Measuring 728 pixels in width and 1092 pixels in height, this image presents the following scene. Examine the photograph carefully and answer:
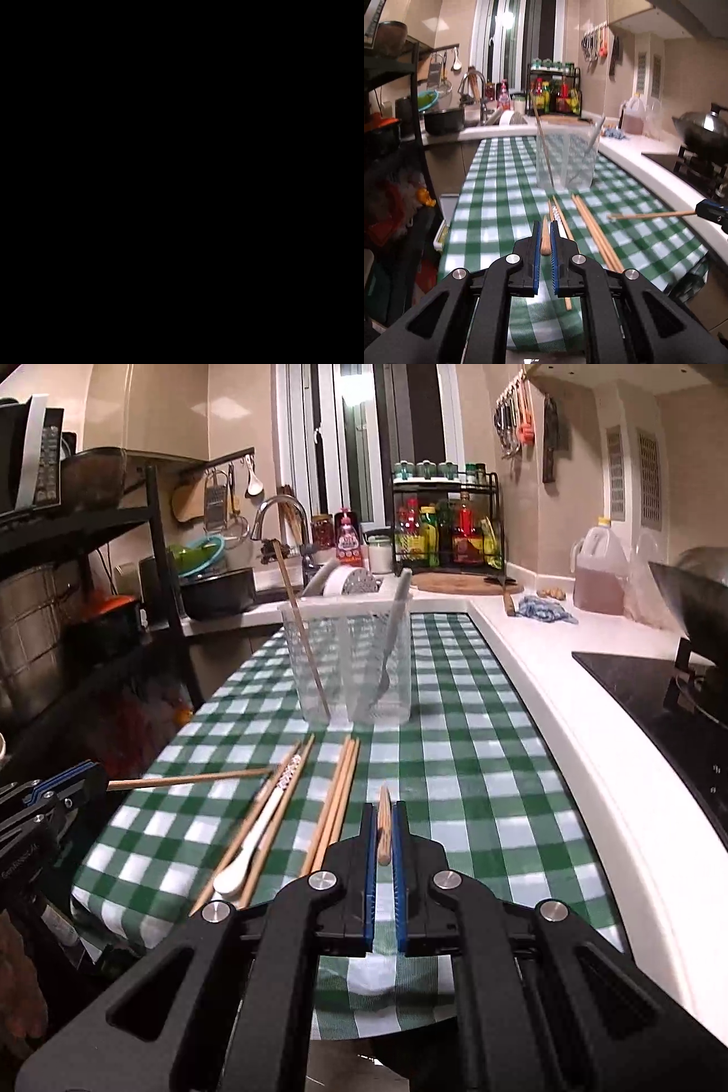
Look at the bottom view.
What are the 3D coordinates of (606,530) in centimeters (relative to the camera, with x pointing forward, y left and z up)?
(57.4, -57.8, 48.6)

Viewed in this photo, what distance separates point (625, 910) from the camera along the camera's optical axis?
0.514 ft

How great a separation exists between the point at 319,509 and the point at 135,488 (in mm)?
846

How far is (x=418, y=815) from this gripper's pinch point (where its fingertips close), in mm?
174

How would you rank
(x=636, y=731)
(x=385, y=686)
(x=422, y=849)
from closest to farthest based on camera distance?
(x=422, y=849) < (x=636, y=731) < (x=385, y=686)

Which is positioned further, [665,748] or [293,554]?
[293,554]

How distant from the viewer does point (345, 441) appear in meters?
1.084

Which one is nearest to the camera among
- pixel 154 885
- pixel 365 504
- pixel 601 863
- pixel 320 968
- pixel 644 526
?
pixel 320 968

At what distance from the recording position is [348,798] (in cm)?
32.1

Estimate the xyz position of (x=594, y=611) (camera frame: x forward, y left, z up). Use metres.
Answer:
(0.680, -0.569, 0.294)

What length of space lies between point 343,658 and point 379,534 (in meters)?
1.118

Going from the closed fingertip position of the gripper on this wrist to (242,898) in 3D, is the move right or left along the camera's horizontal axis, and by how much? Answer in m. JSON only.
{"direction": "left", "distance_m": 0.101}

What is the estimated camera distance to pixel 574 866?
22.0 cm

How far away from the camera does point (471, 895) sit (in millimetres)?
69

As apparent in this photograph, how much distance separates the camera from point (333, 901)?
7.4 cm

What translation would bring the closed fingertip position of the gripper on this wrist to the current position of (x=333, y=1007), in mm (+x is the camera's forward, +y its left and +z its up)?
(36, 30, -140)

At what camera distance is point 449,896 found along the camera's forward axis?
7.0cm

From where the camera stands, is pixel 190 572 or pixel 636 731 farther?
pixel 190 572

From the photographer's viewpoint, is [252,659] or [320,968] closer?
[320,968]

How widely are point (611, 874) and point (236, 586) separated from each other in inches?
36.89

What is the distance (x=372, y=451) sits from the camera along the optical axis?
1.093 meters

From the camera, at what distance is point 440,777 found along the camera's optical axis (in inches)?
13.06

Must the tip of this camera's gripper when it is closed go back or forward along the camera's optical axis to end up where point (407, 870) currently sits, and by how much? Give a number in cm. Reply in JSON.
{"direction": "back", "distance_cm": 4.7}

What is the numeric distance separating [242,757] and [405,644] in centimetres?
23.0

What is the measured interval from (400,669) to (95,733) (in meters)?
0.768

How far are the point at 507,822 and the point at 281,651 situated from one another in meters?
0.578

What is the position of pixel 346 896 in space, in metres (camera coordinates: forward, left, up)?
(0.076, 0.005, -0.041)
